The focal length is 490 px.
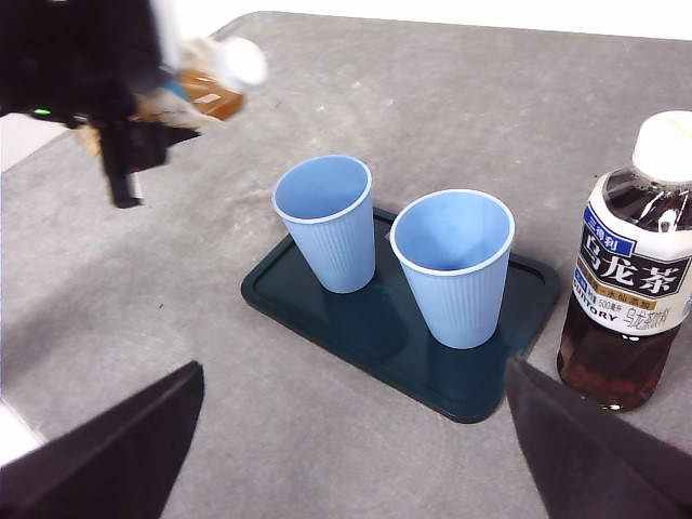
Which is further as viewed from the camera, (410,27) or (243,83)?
(410,27)

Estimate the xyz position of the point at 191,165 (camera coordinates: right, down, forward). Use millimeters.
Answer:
(-218, -123, 654)

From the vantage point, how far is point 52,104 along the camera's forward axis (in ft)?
0.860

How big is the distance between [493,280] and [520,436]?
22.2 centimetres

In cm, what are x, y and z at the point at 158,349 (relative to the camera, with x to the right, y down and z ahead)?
(-18.2, 8.5, 45.5)

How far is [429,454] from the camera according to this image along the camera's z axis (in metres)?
0.342

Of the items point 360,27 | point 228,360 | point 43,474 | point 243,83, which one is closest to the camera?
point 43,474

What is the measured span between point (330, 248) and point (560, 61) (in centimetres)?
45.4

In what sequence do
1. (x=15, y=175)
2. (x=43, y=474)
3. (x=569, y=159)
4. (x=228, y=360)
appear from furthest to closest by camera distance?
(x=15, y=175), (x=569, y=159), (x=228, y=360), (x=43, y=474)

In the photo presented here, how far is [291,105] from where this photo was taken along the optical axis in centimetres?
70.9

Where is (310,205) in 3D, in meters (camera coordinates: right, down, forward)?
(-0.039, -0.046, 0.434)

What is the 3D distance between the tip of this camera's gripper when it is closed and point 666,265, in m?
0.178

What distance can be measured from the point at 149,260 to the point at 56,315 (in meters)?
0.107

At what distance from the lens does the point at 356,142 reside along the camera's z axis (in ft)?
2.021

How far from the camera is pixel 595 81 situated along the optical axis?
1.953 ft

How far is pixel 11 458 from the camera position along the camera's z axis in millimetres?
407

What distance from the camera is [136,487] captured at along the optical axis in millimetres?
92

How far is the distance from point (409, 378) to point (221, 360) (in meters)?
0.169

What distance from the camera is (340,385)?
1.284 ft

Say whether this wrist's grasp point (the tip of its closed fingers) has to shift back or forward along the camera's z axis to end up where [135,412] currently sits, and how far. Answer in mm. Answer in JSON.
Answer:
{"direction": "back", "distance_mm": 30}

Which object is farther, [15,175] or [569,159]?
[15,175]

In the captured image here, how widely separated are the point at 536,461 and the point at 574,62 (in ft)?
2.138

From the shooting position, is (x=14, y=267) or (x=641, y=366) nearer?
(x=641, y=366)

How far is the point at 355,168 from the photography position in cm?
40.8

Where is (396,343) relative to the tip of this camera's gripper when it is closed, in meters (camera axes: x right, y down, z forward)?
(0.034, 0.041, 0.281)

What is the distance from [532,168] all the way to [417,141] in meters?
0.141

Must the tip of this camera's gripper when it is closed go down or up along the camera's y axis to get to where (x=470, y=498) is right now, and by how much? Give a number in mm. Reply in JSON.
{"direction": "down", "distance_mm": 127}
